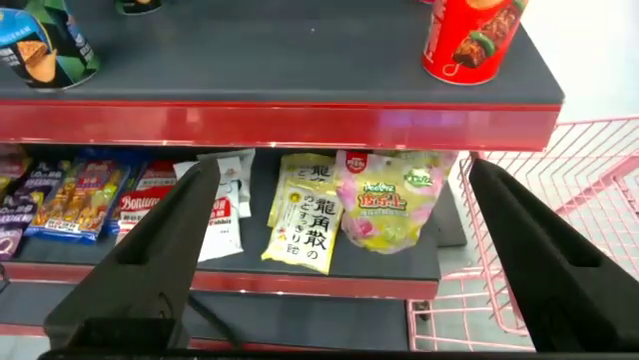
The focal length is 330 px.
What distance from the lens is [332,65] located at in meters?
0.301

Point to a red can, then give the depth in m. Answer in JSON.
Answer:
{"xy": [469, 40], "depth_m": 0.247}

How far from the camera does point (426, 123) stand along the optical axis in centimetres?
27.6

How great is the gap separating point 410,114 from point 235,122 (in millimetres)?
151

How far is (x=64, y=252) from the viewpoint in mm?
662

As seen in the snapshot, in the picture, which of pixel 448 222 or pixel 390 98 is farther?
pixel 448 222

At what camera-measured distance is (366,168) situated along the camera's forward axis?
53.2 centimetres

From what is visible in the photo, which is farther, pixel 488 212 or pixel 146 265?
pixel 488 212

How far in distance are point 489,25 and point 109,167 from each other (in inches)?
31.08

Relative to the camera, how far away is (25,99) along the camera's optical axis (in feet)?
0.989

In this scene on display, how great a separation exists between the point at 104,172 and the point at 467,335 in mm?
1058

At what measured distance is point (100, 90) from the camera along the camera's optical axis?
0.298 meters

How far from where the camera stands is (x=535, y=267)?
87mm

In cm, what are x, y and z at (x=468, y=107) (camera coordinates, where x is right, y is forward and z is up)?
(12.4, 26.9, 6.0)

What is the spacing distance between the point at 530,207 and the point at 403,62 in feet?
0.758

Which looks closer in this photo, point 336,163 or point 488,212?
point 488,212

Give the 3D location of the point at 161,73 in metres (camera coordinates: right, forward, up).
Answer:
(-0.148, 0.310, 0.102)

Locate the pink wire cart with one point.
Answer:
[569,211]

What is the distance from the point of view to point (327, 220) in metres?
0.650
